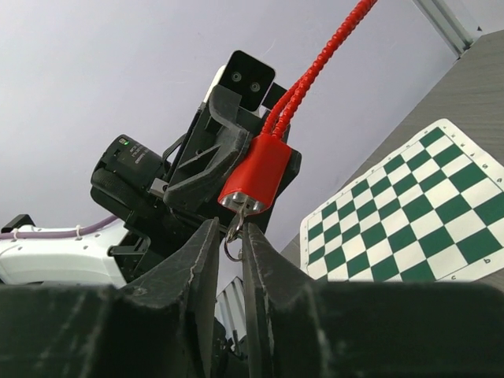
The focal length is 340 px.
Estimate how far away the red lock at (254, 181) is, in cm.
15.4
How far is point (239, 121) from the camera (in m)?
0.259
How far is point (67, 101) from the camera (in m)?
0.666
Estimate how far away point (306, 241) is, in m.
0.667
